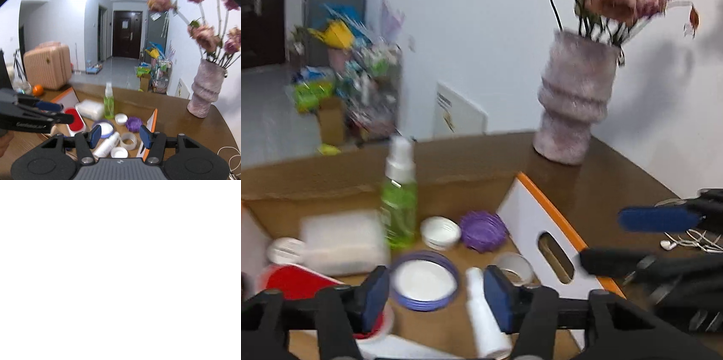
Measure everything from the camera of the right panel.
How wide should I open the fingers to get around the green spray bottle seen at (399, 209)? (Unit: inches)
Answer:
1.4in
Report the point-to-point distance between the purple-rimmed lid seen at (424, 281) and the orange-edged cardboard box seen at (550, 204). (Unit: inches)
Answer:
6.1in
